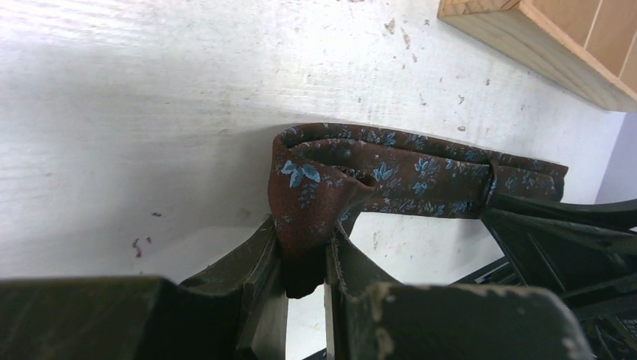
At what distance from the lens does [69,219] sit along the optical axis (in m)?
0.118

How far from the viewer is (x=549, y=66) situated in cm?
27.0

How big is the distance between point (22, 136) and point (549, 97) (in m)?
0.422

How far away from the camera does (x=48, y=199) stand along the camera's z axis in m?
0.113

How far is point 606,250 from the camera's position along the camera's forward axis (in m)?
0.227

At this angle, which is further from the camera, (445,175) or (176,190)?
(445,175)

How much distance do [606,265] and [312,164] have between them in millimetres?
246

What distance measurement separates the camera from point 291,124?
6.40 inches

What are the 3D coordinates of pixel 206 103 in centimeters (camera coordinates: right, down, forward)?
(-4.6, -3.4, 13.5)

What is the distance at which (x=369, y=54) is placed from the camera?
179mm

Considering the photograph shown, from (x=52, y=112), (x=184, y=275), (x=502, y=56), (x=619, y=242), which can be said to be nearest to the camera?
(x=52, y=112)

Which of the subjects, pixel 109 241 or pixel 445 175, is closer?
pixel 109 241

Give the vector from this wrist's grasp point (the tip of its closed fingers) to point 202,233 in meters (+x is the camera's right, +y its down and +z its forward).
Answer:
(-0.048, 0.006, 0.001)

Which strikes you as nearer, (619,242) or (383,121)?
(383,121)

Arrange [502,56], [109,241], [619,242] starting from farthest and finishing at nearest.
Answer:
[502,56], [619,242], [109,241]

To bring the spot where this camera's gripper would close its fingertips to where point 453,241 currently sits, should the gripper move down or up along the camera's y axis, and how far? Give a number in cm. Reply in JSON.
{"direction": "down", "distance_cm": 3.6}

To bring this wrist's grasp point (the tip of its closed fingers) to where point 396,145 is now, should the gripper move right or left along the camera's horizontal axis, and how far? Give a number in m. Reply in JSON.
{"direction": "right", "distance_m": 0.056}

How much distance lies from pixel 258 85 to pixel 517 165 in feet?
0.903

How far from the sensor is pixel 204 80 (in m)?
0.132

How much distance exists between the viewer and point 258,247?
9.9cm

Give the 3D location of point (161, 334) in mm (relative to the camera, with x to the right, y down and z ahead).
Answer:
(-17, 16, 35)

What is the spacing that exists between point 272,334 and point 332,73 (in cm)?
12.9

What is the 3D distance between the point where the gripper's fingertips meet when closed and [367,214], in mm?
78

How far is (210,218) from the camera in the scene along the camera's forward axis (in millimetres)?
151

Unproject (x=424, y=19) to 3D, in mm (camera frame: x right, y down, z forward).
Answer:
(66, -100, 197)

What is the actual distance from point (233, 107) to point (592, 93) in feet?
1.339

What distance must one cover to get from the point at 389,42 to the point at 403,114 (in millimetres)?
46
